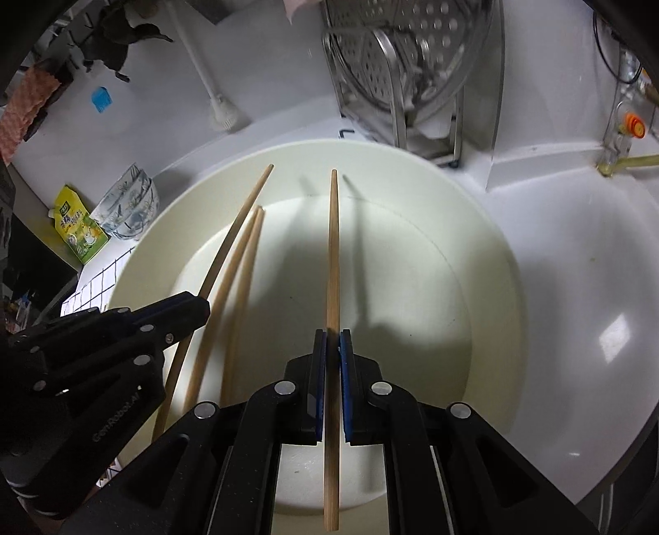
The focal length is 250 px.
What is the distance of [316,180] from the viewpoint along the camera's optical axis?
213 millimetres

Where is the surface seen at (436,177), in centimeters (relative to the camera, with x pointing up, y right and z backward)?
(6.4, 6.6, -14.0)

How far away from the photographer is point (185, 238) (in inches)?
8.51

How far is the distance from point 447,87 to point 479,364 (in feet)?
0.590

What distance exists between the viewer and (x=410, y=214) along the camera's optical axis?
18.4 cm

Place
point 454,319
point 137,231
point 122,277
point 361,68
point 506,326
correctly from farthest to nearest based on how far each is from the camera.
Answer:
1. point 137,231
2. point 361,68
3. point 122,277
4. point 454,319
5. point 506,326

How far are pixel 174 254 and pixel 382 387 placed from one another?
0.225 meters

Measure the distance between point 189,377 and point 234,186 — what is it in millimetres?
172

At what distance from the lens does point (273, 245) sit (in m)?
0.210

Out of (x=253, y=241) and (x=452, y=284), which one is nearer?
(x=452, y=284)

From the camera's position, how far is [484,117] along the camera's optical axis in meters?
0.176

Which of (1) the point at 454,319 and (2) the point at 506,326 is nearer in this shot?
(2) the point at 506,326

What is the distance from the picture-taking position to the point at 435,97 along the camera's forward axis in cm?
14.2

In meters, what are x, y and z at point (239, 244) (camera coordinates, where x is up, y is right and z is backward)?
(0.033, -0.083, -0.216)

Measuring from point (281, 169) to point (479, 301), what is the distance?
189mm

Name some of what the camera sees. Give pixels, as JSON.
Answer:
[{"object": "yellow-green pouch", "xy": [78, 224]}]

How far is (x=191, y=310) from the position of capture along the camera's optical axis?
0.123m

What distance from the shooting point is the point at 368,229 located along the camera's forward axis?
0.196 metres
